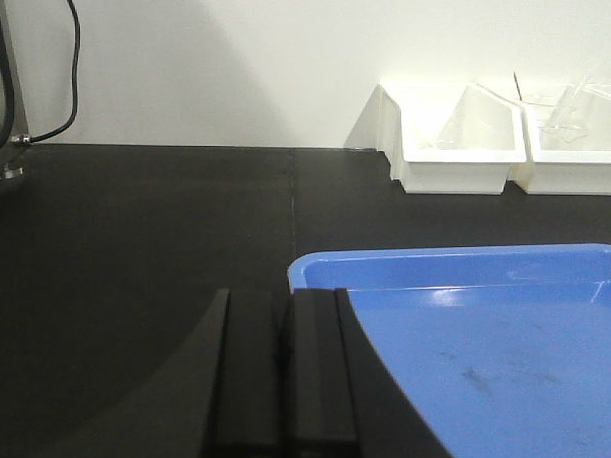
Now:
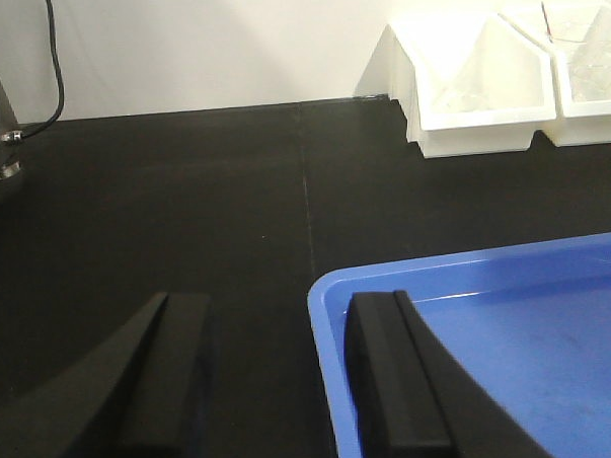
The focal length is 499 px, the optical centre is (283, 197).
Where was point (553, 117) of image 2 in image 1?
[523, 160]
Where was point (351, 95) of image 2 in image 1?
[341, 146]
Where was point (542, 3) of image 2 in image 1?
[515, 74]
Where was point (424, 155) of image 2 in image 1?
[405, 190]
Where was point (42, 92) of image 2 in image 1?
[54, 114]
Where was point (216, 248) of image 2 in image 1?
[202, 240]
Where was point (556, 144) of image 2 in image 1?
[527, 191]
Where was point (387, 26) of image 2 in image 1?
[378, 86]
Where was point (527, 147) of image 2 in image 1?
[500, 191]
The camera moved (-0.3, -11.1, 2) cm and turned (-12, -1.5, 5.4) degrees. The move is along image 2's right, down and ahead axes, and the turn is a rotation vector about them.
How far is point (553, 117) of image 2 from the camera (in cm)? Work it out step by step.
Same point in image 1: (523, 160)
Lens distortion: small
Without the rotation = (523, 160) rotated by (12, 1.5, -5.4) degrees = (540, 26)
Parallax in y = 26 - 117 = -91 px
Pixels from centre = 26 - 197 = -171 px
Depth = (focal length × move down - pixels from centre × move ahead) / parallax = (499 × (-11.1) - (-171) × 2) / (-91) = (-5538.9 - (-342)) / (-91) = -5196.9 / (-91) = 57.1 cm
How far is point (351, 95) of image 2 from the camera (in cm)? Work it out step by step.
Same point in image 1: (341, 146)
Lens distortion: small
Without the rotation = (341, 146) rotated by (12, 1.5, -5.4) degrees = (347, 30)
Parallax in y = 30 - 95 = -65 px
Pixels from centre = 30 - 197 = -167 px
Depth = (focal length × move down - pixels from centre × move ahead) / parallax = (499 × (-11.1) - (-167) × 2) / (-65) = (-5538.9 - (-334)) / (-65) = -5204.9 / (-65) = 80.1 cm
